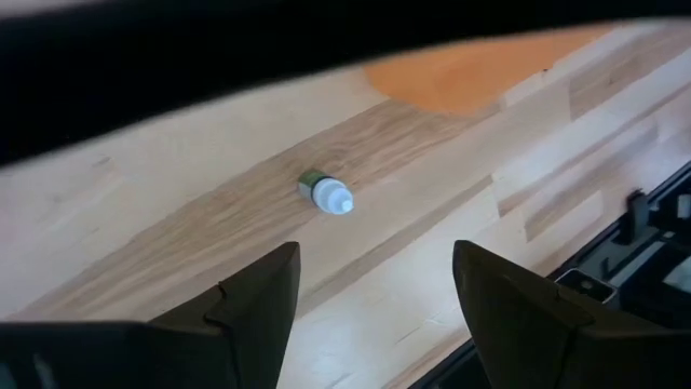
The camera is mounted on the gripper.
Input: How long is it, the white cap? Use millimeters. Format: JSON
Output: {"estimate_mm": 24}
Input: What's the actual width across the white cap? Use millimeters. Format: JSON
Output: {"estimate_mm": 16}
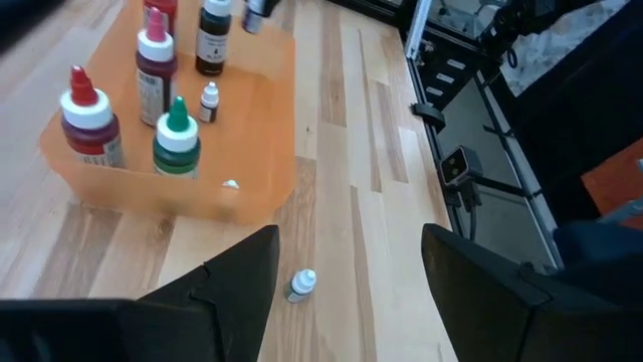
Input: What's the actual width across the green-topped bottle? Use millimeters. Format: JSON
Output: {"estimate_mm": 29}
